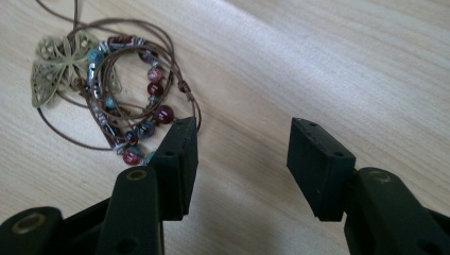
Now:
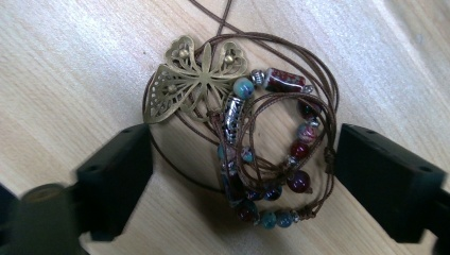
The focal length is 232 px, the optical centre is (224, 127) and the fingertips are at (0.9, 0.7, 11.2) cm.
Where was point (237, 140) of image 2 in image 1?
[101, 94]
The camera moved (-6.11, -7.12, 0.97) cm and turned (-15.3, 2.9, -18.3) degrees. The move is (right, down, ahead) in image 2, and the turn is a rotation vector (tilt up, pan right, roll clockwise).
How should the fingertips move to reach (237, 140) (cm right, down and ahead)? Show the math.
In image 1: (101, 94)
Lens distortion: small
Without the rotation = (101, 94) rotated by (15.3, -2.9, 18.3) degrees = (101, -20)
Shift in y = -20 − 140 = -160 px
Pixels from centre = -20 − 127 = -147 px
Depth = (focal length × move down − pixels from centre × move ahead) ÷ shift = (232 × (-7.12) − (-147) × 0.97) ÷ (-160) = (-1651.84 − (-142.59)) ÷ (-160) = -1509.25 ÷ (-160) = 9.4 cm
Right of the camera = (x − centre x) × depth ÷ focal length = (237 − 224) × 9.4 ÷ 232 = 0.5 cm
Down from the camera = (y − centre y) × depth ÷ focal length = (140 − 127) × 9.4 ÷ 232 = 0.5 cm
Offset = (right, down, depth) − fingertips = (0.5, 0.5, 9.4) − (0.9, 0.7, 11.2) = (-0.4, -0.2, -1.8) cm
Between the fingers? yes
